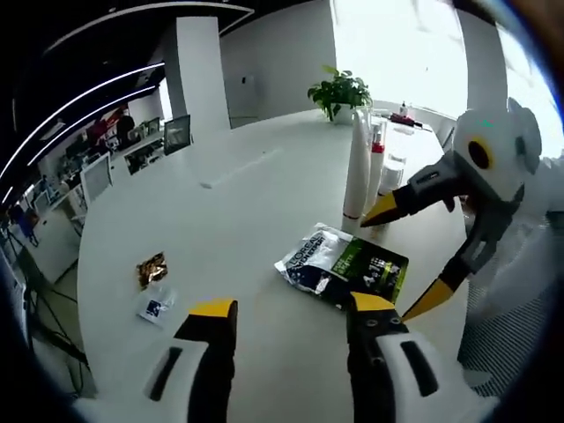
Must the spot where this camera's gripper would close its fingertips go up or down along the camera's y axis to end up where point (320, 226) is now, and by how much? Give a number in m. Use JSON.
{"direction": "up", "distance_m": 0.026}

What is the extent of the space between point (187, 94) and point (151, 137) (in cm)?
82.9

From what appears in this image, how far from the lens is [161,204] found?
0.41m

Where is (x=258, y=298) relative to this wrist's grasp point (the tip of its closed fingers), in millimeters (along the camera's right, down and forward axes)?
(-30, 55, 84)

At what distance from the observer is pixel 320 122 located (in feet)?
3.42

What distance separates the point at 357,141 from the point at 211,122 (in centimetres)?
300.9

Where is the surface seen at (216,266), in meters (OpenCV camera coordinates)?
(-0.101, 0.080, 0.251)

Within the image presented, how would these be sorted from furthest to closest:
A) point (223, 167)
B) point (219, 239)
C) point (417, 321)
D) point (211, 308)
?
point (223, 167), point (219, 239), point (417, 321), point (211, 308)

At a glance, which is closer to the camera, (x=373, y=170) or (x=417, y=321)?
(x=417, y=321)

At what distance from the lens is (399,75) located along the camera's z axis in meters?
1.50

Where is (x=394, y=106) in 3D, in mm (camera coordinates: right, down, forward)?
(1387, -1338, 1787)

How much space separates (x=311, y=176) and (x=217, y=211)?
0.23 metres

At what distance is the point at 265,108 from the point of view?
2.93 m

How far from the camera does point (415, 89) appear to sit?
1.48 metres

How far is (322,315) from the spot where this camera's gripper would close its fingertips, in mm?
99

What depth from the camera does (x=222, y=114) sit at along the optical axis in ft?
8.73

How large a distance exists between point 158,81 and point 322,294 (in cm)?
609.9

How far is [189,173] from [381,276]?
604 mm

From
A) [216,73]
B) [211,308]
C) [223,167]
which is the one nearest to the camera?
[211,308]

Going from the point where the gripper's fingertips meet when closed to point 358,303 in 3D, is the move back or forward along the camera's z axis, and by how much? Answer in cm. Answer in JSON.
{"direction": "back", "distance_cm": 3.1}

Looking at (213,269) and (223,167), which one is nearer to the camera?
(213,269)

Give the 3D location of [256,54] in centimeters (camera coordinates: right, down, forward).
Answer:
(-49.6, -274.0, 235.3)

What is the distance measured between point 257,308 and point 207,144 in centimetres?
85.1

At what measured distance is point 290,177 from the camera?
1.476 feet

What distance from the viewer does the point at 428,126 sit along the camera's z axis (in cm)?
115.8

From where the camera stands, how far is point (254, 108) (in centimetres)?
302.3

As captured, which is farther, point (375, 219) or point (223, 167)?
point (223, 167)
